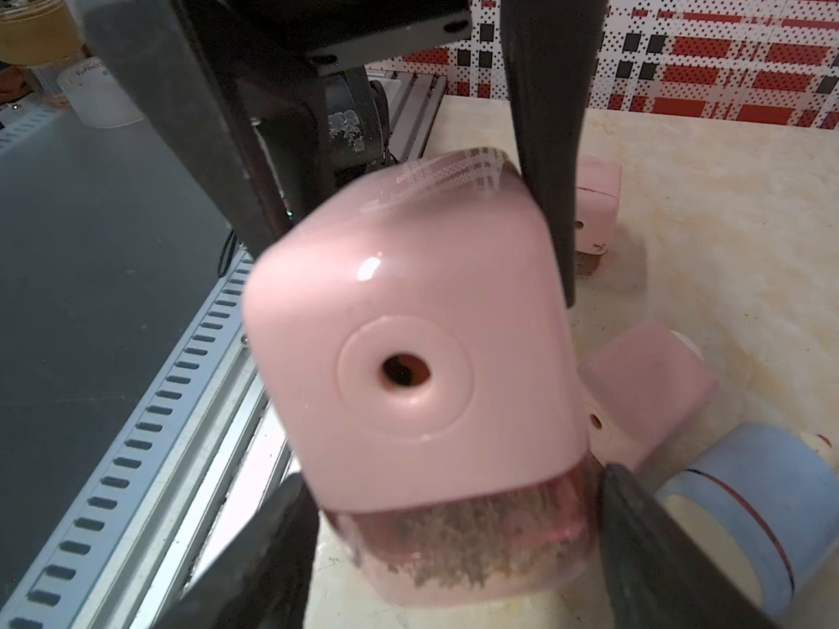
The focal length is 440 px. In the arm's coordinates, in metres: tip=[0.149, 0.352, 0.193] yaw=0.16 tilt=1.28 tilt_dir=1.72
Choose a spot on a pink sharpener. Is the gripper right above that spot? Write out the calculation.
Pink sharpener: pixel (648, 379)
Spot straight below the gripper: (455, 504)
Error right in the picture ≈ 0.110 m
Error up in the picture ≈ 0.096 m
Picture right, in the arm's axes = (cos(yaw), sin(yaw)) = (cos(0.16), sin(0.16)) = (0.987, 0.159)
Picture up, in the arm's axes = (-sin(yaw), cos(yaw)) = (-0.159, 0.987)
Move = error right × picture right + error up × picture up = 0.110 × (0.987, 0.159) + 0.096 × (-0.159, 0.987) = (0.093, 0.112) m
Goal = tip + move = (0.149, 0.352) + (0.093, 0.112) = (0.242, 0.464) m
Distance to move = √(0.093² + 0.112²) = 0.146 m
Lined up (within 0.02 m)? 0.146 ≥ 0.02, so no
